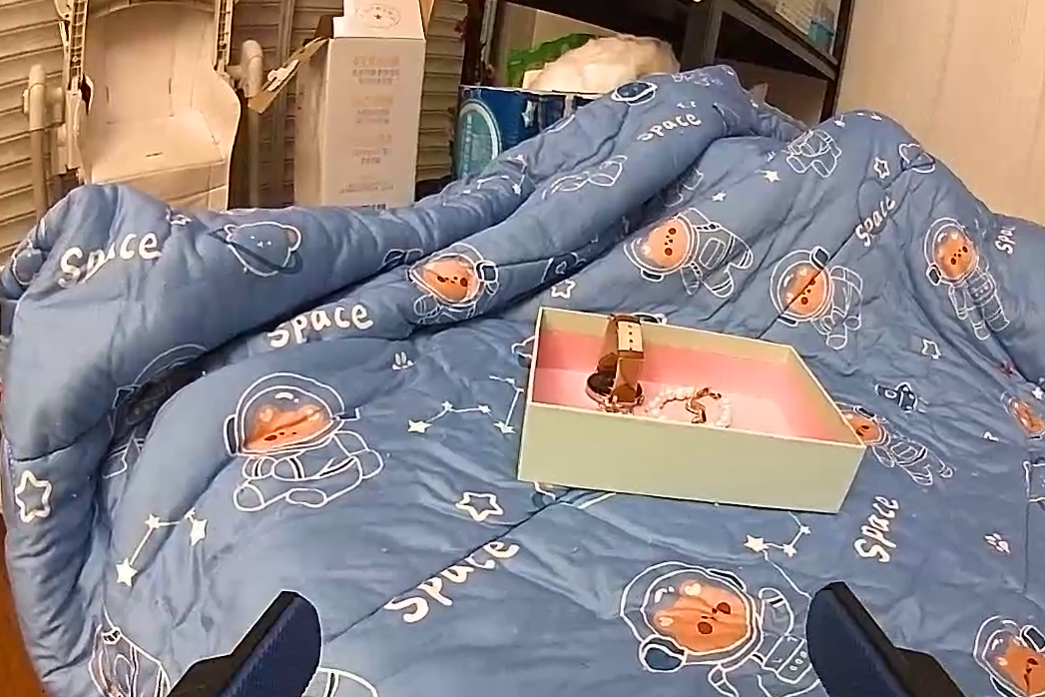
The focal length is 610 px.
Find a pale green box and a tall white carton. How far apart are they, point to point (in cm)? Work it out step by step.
Pale green box: pixel (687, 459), depth: about 33.0 cm
Tall white carton: pixel (371, 105), depth: about 60.9 cm
Difference across the image: about 47.5 cm
Depth difference = 60.9 - 33.0 = 27.9 cm
Straight-line distance = sqrt(difference across the image^2 + depth difference^2) = sqrt(47.5^2 + 27.9^2) = 55.1 cm
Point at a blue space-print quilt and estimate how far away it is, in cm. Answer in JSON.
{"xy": [525, 643], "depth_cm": 23.3}
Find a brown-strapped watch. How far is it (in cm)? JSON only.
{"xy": [622, 367], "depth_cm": 40.4}
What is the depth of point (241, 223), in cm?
35.5
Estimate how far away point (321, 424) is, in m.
0.325
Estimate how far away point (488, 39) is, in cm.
173.3
